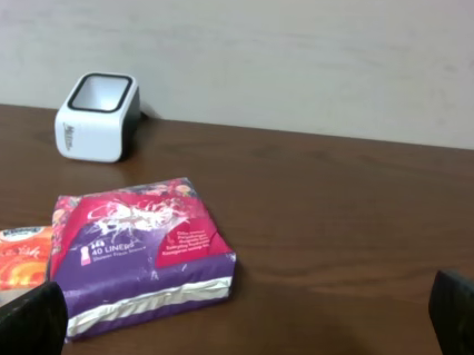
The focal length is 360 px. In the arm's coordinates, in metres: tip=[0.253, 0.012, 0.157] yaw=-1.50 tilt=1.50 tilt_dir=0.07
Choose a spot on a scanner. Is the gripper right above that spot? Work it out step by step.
Scanner: pixel (96, 115)
Where the gripper would land: below the image
Gap right in the image ≈ -0.181 m
Gap up in the image ≈ 0.371 m
Image right, in the arm's axes = (cos(yaw), sin(yaw)) = (cos(-1.50), sin(-1.50)) = (0.071, -0.997)
Image up, in the arm's axes = (-sin(yaw), cos(yaw)) = (0.997, 0.071)
Move = gap right · image right + gap up · image up = -0.181 · (0.071, -0.997) + 0.371 · (0.997, 0.071) = (0.357, 0.207) m
Goal = tip + move = (0.253, 0.012) + (0.357, 0.207) = (0.610, 0.219) m
Length of the move = √(0.357² + 0.207²) = 0.413 m
Lined up (within 0.02 m)? 0.413 ≥ 0.02, so no
